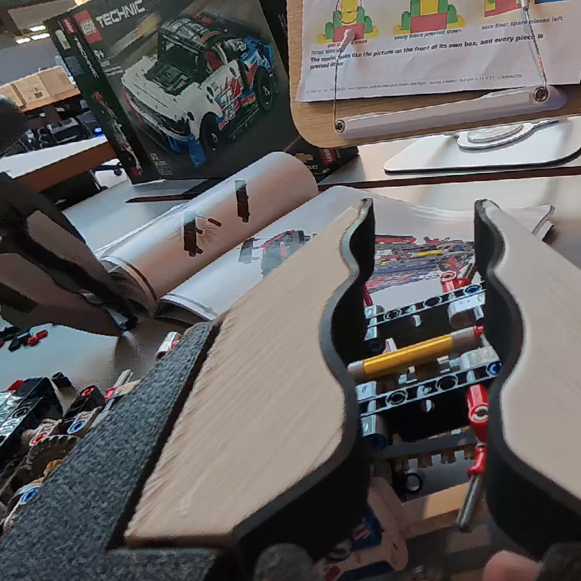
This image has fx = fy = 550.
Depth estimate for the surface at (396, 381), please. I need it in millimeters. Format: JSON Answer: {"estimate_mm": 185}
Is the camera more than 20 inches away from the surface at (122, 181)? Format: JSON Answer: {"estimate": true}
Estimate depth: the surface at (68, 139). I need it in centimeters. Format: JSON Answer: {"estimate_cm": 452.9}
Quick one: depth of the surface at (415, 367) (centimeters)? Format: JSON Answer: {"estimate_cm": 18.4}
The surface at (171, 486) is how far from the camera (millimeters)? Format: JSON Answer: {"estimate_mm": 74}
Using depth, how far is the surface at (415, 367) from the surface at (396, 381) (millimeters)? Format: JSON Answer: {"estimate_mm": 8}
